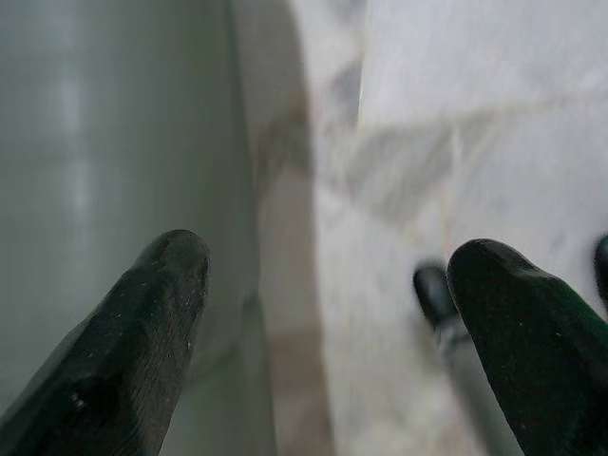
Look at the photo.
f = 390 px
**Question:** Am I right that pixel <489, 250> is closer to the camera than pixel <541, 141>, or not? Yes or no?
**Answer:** yes

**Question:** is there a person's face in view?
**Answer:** no, no face

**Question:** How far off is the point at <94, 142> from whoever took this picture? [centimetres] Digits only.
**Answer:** 32.2

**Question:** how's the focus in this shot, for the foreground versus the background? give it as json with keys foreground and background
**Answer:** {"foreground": "fairly sharp", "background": "blurry"}

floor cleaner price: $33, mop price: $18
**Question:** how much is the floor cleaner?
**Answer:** $33

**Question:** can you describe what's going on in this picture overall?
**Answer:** two dark gripper fingers poke in from the bottom of the frame. behind them, a smooth grey-green surface fills the left side and a pale, marbled tiled surface fills the right. a blurry thing with a black rounded end is partly hidden near the right finger.

